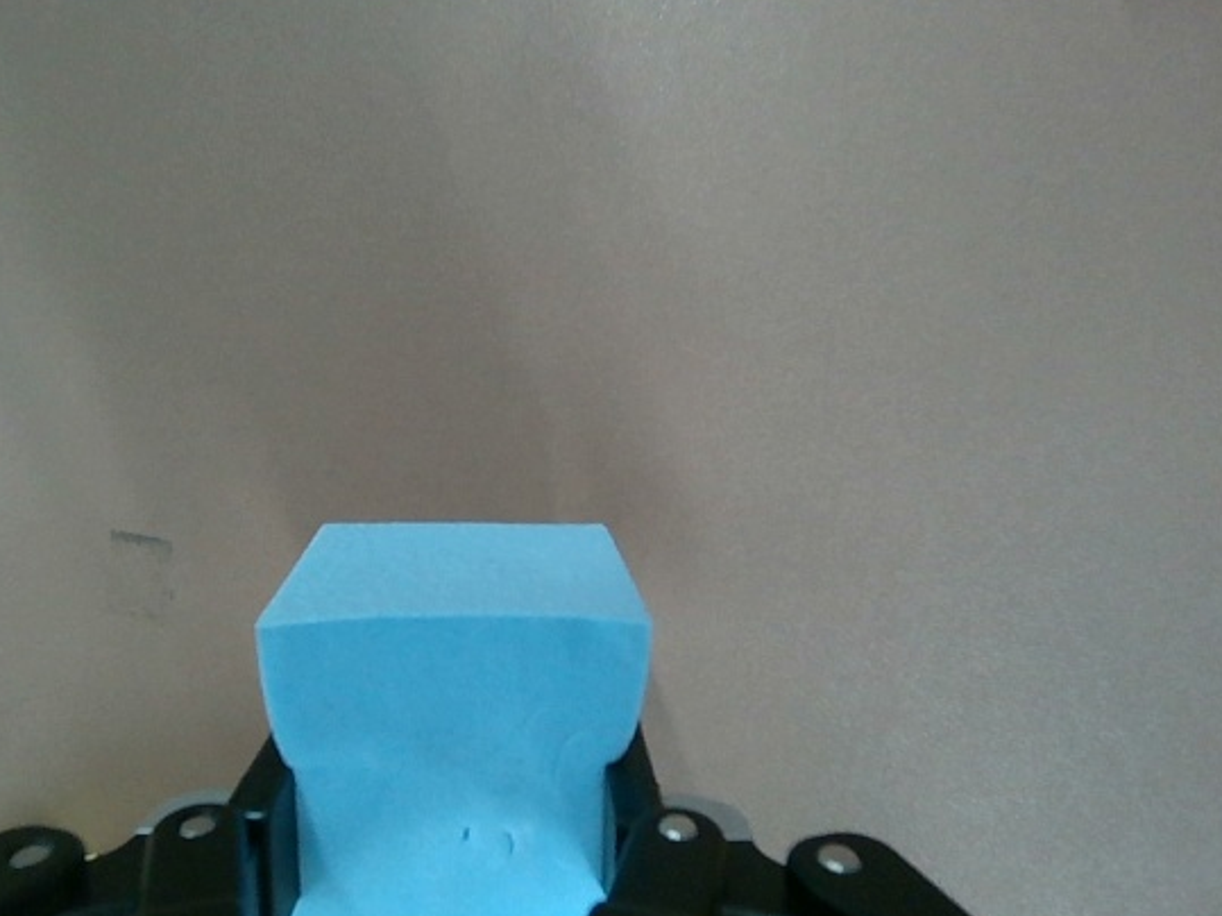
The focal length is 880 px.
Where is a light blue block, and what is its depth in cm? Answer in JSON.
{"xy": [454, 669], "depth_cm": 12.8}
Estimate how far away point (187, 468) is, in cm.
24.7
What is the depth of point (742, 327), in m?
0.215
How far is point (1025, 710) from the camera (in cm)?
20.7
